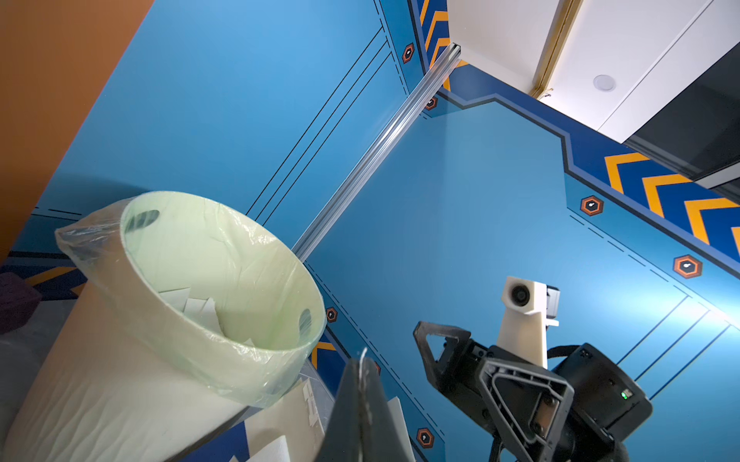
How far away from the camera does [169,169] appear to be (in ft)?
1.476

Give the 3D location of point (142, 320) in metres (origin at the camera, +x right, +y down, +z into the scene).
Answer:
(-0.174, 0.070, 0.205)

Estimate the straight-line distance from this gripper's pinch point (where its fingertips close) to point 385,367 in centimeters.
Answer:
72.2

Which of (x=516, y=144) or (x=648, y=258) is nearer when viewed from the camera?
(x=648, y=258)

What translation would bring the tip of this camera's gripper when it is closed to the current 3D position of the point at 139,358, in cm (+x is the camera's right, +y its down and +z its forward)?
(-18.5, 5.2, 12.0)

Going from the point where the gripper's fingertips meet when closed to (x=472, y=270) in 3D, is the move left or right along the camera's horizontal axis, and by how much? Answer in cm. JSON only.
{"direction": "right", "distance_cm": 29.4}

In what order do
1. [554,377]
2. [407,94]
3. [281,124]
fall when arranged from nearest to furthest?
[554,377]
[281,124]
[407,94]

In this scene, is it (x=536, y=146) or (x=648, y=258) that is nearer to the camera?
(x=648, y=258)

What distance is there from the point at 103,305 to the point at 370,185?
70.4 centimetres

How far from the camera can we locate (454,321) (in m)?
0.687

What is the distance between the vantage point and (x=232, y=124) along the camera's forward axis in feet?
1.561

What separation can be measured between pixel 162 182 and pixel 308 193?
36.5 centimetres

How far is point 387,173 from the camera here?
2.734ft

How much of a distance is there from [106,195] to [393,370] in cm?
72.4

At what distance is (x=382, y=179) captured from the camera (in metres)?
0.836

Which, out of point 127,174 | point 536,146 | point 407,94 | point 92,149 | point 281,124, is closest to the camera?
point 92,149

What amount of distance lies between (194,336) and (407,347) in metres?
0.620

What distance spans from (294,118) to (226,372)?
481 mm

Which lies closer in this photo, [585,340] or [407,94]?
[585,340]

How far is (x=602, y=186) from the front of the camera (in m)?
0.612

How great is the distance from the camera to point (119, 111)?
35.4 cm

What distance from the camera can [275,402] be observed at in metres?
0.285

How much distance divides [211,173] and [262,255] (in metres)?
0.195

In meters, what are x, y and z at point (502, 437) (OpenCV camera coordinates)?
(0.102, 0.143, 0.187)

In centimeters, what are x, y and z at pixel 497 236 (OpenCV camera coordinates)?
(35.6, 2.3, 68.0)

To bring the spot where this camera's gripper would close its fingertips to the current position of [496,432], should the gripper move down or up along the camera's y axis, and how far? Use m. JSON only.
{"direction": "down", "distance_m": 0.108}

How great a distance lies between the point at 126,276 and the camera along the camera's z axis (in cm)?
20.8
